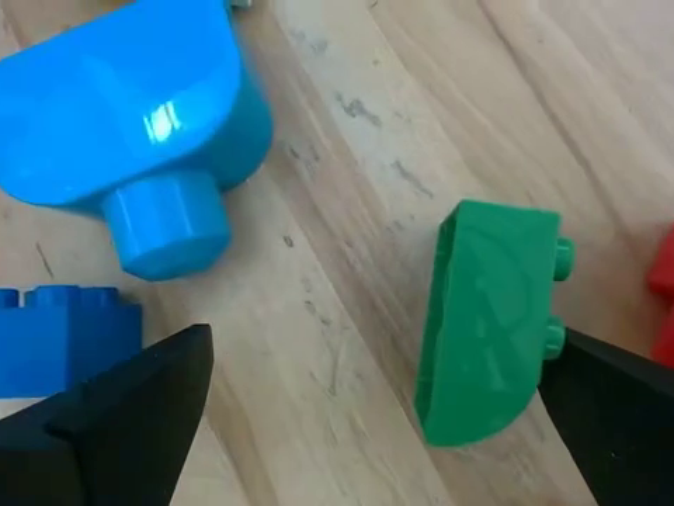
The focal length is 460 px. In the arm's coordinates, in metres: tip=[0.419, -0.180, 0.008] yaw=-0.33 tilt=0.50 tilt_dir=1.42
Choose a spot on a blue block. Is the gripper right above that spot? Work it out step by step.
Blue block: at (2, 350)
Where the gripper would land: (367, 335)
Offset right in the image ~ -0.077 m
Offset up in the image ~ -0.002 m
Image right, in the arm's axes = (cos(yaw), sin(yaw)) = (cos(-0.33), sin(-0.33)) = (0.946, -0.324)
Image up, in the arm's axes = (-sin(yaw), cos(yaw)) = (0.324, 0.946)
Move = offset right * image right + offset up * image up = -0.077 * (0.946, -0.324) + (-0.002) * (0.324, 0.946) = (-0.073, 0.023) m
New position = tip + move = (0.419, -0.180) + (-0.073, 0.023) = (0.346, -0.157) m
Length of the move = sqrt((-0.073)**2 + 0.023**2) = 0.077 m
Lined up (within 0.02 m)? 0.077 >= 0.02, so no
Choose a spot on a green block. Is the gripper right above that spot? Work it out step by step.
Green block: at (494, 332)
Where the gripper would land: (367, 335)
Offset right in the image ~ 0.023 m
Offset up in the image ~ 0.001 m
Image right, in the arm's axes = (cos(yaw), sin(yaw)) = (cos(-0.33), sin(-0.33)) = (0.946, -0.324)
Image up, in the arm's axes = (-sin(yaw), cos(yaw)) = (0.324, 0.946)
Move = offset right * image right + offset up * image up = 0.023 * (0.946, -0.324) + 0.001 * (0.324, 0.946) = (0.022, -0.007) m
New position = tip + move = (0.419, -0.180) + (0.022, -0.007) = (0.441, -0.187) m
Length of the move = sqrt(0.022**2 + (-0.007)**2) = 0.023 m
Lined up (within 0.02 m)? 0.023 >= 0.02, so no
